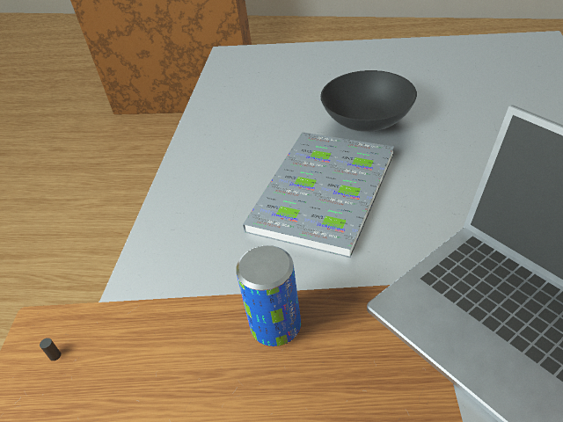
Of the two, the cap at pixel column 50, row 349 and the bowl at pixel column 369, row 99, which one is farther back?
bowl
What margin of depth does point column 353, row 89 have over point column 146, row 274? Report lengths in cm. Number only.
26.3
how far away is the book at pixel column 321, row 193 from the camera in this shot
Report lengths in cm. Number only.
81.8
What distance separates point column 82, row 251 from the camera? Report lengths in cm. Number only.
178.9
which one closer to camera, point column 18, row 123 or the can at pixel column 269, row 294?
can at pixel column 269, row 294
